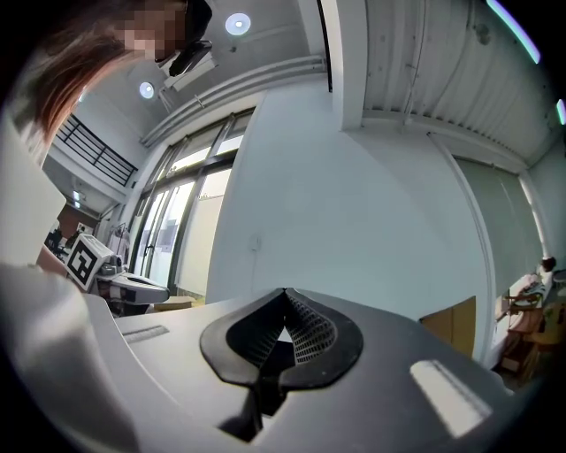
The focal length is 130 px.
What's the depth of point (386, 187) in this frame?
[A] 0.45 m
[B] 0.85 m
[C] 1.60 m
B
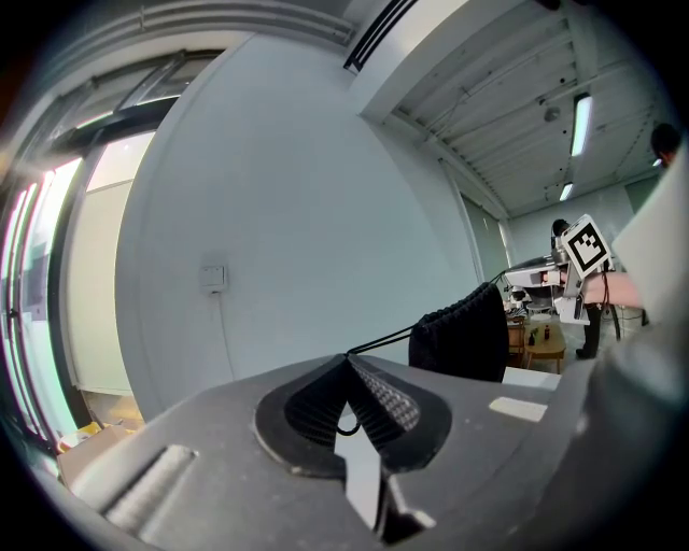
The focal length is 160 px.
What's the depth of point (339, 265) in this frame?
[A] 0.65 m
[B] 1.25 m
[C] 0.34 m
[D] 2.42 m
A
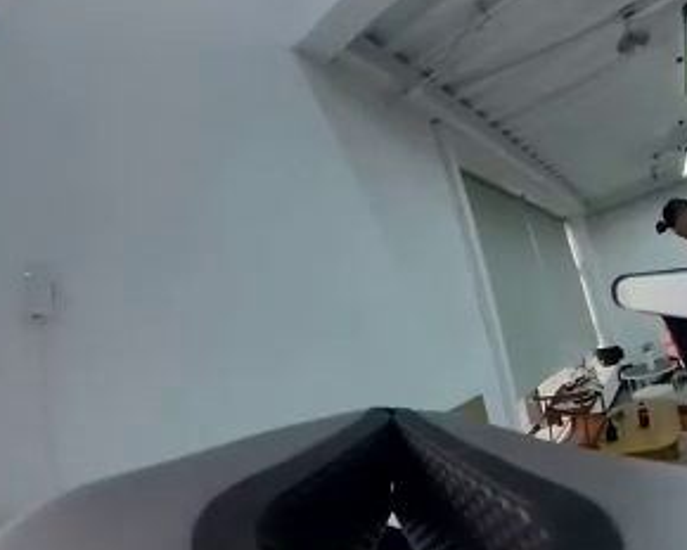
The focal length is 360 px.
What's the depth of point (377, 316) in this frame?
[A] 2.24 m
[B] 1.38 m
B
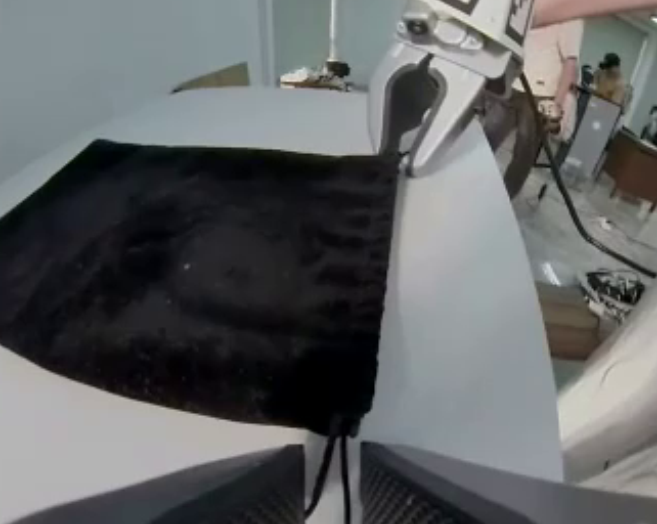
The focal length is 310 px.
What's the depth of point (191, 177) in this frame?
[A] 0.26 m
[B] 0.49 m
A
